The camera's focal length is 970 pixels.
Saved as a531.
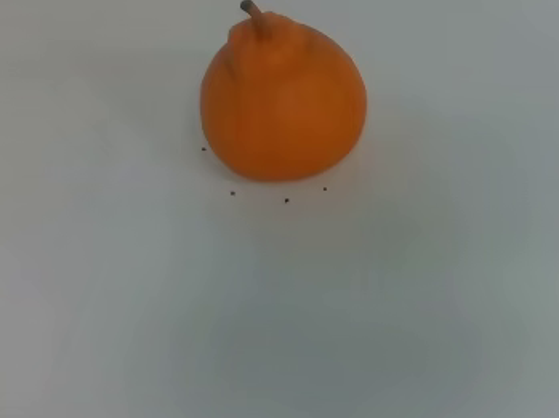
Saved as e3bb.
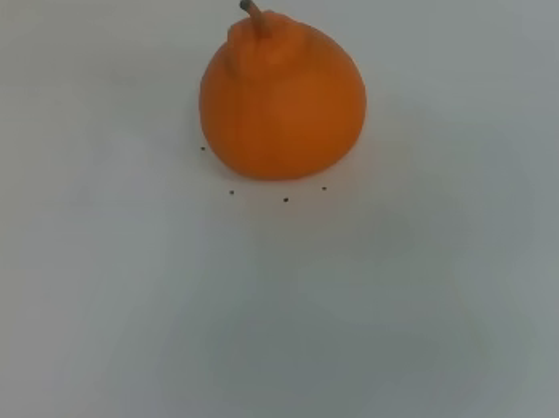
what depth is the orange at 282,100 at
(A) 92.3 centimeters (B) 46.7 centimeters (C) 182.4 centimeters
B
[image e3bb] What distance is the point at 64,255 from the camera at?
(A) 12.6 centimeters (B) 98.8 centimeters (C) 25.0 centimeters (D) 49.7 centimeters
D
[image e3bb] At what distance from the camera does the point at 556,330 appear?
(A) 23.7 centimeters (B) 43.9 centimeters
B
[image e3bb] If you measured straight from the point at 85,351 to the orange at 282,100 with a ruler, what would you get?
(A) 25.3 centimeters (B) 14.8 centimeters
B
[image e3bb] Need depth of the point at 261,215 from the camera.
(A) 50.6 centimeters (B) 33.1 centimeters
A
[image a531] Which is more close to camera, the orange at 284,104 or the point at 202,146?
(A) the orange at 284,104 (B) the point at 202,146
A
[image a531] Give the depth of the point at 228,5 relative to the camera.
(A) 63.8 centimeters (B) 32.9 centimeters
A
